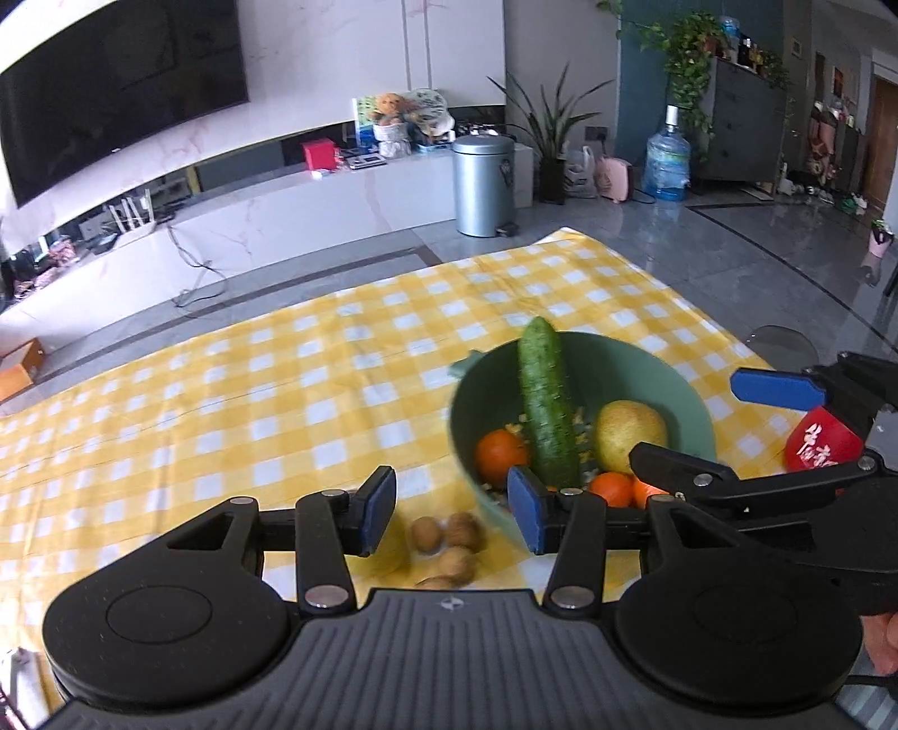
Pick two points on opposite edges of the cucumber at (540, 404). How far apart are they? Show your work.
Physical size ~ 3.5 cm
Edge pixels: (524, 407), (570, 400)
Size in pixels = sqrt((570 - 524)**2 + (407 - 400)**2) = 47 px
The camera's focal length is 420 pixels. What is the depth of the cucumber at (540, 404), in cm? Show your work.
Depth = focal length * physical size / size in pixels = 420 * 3.5 / 47 = 31.3 cm
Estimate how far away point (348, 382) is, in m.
0.437
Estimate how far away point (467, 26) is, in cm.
144.2
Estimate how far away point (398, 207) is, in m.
1.678
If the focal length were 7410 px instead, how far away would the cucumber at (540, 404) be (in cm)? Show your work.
Depth = focal length * physical size / size in pixels = 7410 * 3.5 / 47 = 551.8 cm
